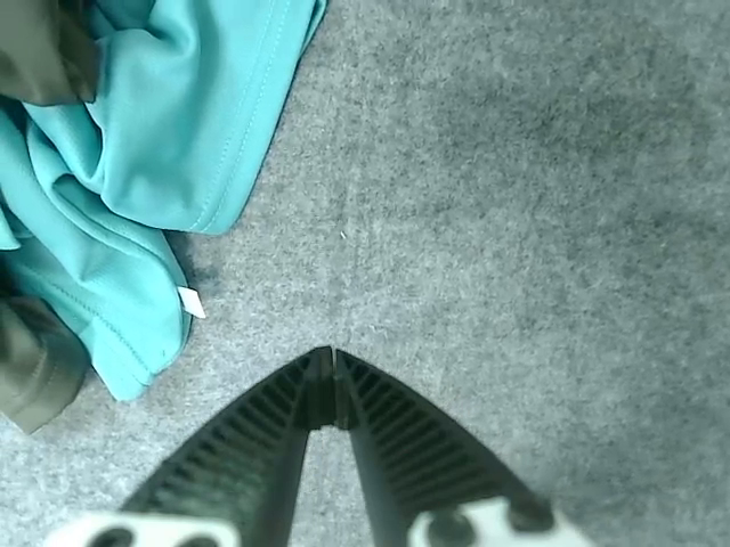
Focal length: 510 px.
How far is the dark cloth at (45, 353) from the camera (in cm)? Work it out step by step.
Actual size ≈ 5.5 cm
Endpoints: (45, 302), (45, 423)
Size in the image = 423 - 302 = 121 px
Distance = focal length × actual size / size in the image = 510 × 5.5 / 121 = 23.2 cm
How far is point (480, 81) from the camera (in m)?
0.207
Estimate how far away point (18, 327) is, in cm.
21.0
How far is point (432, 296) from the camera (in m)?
0.228
